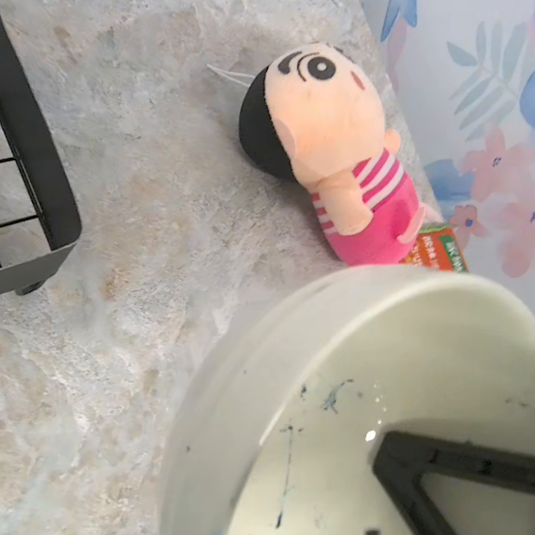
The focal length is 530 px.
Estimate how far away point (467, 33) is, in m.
0.56
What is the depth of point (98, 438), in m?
0.31
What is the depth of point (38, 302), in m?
0.32
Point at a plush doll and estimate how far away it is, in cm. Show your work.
Position in the image: (313, 132)
Edge pixels: (265, 69), (415, 235)
Size in pixels = sqrt((415 - 265)**2 + (235 - 69)**2) = 224 px
Physical size ~ 16.5 cm
Distance = focal length * physical size / size in pixels = 530 * 16.5 / 224 = 39.0 cm
